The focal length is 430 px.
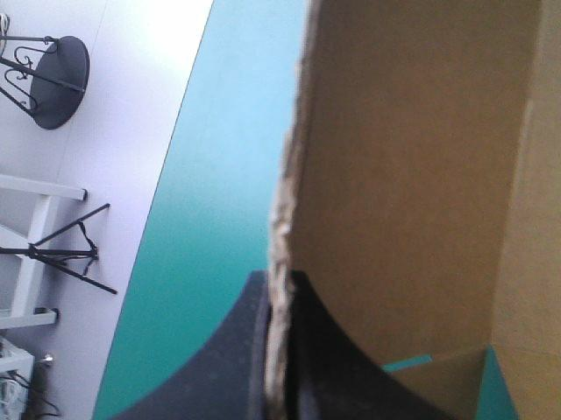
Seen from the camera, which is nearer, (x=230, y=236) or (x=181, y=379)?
(x=181, y=379)

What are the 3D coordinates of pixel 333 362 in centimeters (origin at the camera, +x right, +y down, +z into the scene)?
(1.0, 3.0, 7.4)

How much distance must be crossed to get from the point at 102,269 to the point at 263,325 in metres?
1.995

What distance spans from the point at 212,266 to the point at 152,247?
0.096 metres

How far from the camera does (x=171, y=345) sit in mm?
470

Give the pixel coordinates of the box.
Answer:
[412, 175]

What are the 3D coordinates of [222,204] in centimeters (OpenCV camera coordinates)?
(-5.9, 1.7, 46.2)

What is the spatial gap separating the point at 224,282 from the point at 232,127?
0.166 metres

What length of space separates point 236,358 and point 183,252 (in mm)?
420

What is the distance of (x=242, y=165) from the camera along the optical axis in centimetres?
45.6

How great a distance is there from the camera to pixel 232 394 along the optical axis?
2.51 inches

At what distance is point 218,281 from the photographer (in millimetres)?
448

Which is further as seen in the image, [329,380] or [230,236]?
[230,236]

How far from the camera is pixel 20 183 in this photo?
184.3cm

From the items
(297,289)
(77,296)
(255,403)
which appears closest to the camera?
(255,403)

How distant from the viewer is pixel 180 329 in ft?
1.532

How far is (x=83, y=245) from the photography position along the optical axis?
1.982 metres

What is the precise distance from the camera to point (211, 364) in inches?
2.88
